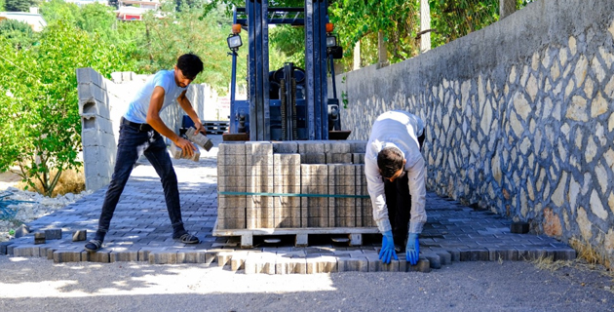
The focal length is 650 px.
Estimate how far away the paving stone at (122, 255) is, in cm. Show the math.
Endpoints: (110, 255), (138, 254)
Physical span ~ 25.8 cm
Span in pixels = sqrt((138 - 110)**2 + (255 - 254)**2) = 28 px
Distance from the camera = focal length * physical span / span in pixels = 650 * 25.8 / 28 = 598.9 cm
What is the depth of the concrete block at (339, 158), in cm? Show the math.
Endpoints: (326, 158), (351, 158)
Physical span ~ 25.2 cm
Span in pixels = 351 - 326 = 25 px
Distance from the camera = focal length * physical span / span in pixels = 650 * 25.2 / 25 = 655.2 cm
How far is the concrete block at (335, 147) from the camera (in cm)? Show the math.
Endpoints: (324, 146), (350, 146)
Physical span ~ 25.4 cm
Span in pixels = 350 - 324 = 26 px
Distance from the camera = focal length * physical span / span in pixels = 650 * 25.4 / 26 = 635.0 cm
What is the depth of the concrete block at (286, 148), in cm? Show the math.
Endpoints: (272, 147), (298, 147)
Physical span ~ 25.0 cm
Span in pixels = 298 - 272 = 26 px
Distance from the camera = focal length * physical span / span in pixels = 650 * 25.0 / 26 = 625.0 cm
